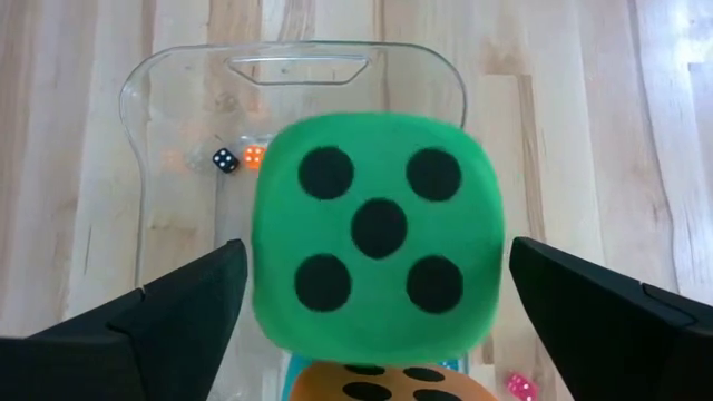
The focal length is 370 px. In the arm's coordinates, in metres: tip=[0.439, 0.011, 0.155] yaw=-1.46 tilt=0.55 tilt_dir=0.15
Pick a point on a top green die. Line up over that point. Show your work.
Top green die: at (377, 221)
Spot straight below the gripper: (388, 262)
Error right in the image ≈ -0.004 m
Error up in the image ≈ 0.011 m
Image right, in the arm's axes = (cos(yaw), sin(yaw)) = (cos(-1.46), sin(-1.46)) = (0.111, -0.994)
Image up, in the arm's axes = (-sin(yaw), cos(yaw)) = (0.994, 0.111)
Move = error right · image right + error up · image up = -0.004 · (0.111, -0.994) + 0.011 · (0.994, 0.111) = (0.010, 0.005) m
Target = tip + move = (0.439, 0.011) + (0.010, 0.005) = (0.449, 0.016) m
Length of the move = √(0.010² + 0.005²) = 0.011 m
Already lined up (within 0.02 m)? 0.011 < 0.02, so yes
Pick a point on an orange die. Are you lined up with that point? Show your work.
Orange die: at (253, 149)
Spot straight below the gripper: (388, 262)
Error right in the image ≈ -0.092 m
Error up in the image ≈ 0.089 m
Image right, in the arm's axes = (cos(yaw), sin(yaw)) = (cos(-1.46), sin(-1.46)) = (0.111, -0.994)
Image up, in the arm's axes = (-sin(yaw), cos(yaw)) = (0.994, 0.111)
Move = error right · image right + error up · image up = -0.092 · (0.111, -0.994) + 0.089 · (0.994, 0.111) = (0.078, 0.101) m
Target = tip + move = (0.439, 0.011) + (0.078, 0.101) = (0.517, 0.112) m
Length of the move = √(0.078² + 0.101²) = 0.128 m
Lined up (within 0.02 m)? 0.128 ≥ 0.02, so no
